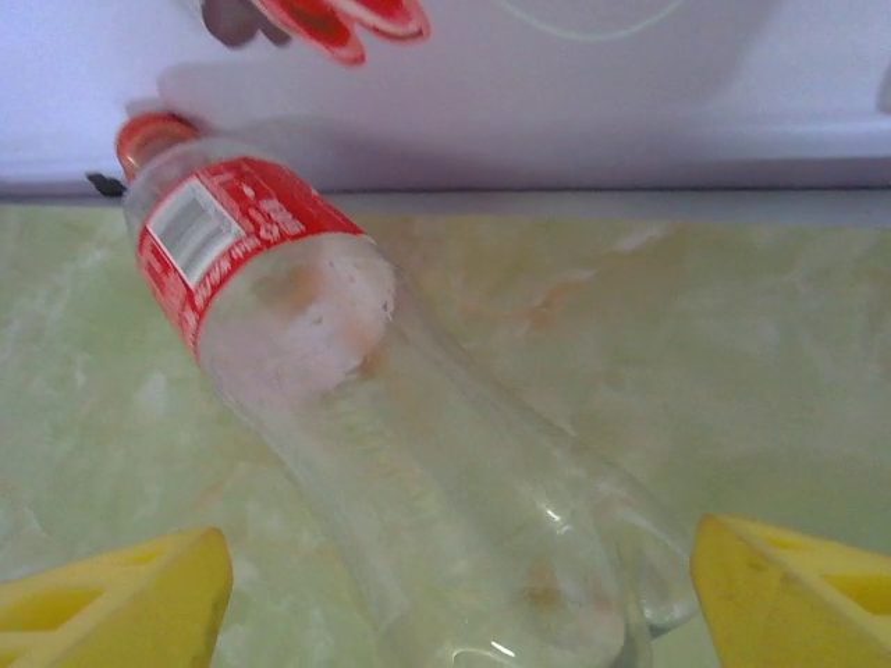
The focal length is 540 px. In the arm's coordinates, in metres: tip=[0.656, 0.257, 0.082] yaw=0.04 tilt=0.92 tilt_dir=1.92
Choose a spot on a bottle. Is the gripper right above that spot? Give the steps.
Bottle: pixel (499, 546)
Spot straight below the gripper: (533, 556)
Offset right in the image: about -0.008 m
Offset up in the image: about 0.002 m
Image right, in the arm's axes = (cos(yaw), sin(yaw)) = (cos(0.04), sin(0.04)) = (0.999, 0.040)
Image up, in the arm's axes = (-sin(yaw), cos(yaw)) = (-0.040, 0.999)
Move = offset right * image right + offset up * image up = -0.008 * (0.999, 0.040) + 0.002 * (-0.040, 0.999) = (-0.008, 0.002) m
New position = tip + move = (0.656, 0.257) + (-0.008, 0.002) = (0.648, 0.259) m
Distance to move = sqrt((-0.008)^2 + 0.002^2) = 0.008 m
Lined up (within 0.02 m)? 0.008 < 0.02, so yes
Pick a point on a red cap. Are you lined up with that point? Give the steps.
Red cap: pixel (144, 132)
Spot straight below the gripper: (533, 556)
Offset right in the image: about -0.128 m
Offset up in the image: about 0.153 m
Image right, in the arm's axes = (cos(yaw), sin(yaw)) = (cos(0.04), sin(0.04)) = (0.999, 0.040)
Image up, in the arm's axes = (-sin(yaw), cos(yaw)) = (-0.040, 0.999)
Move = offset right * image right + offset up * image up = -0.128 * (0.999, 0.040) + 0.153 * (-0.040, 0.999) = (-0.134, 0.148) m
New position = tip + move = (0.656, 0.257) + (-0.134, 0.148) = (0.522, 0.405) m
Distance to move = sqrt((-0.134)^2 + 0.148^2) = 0.200 m
Lined up (within 0.02 m)? 0.200 >= 0.02, so no
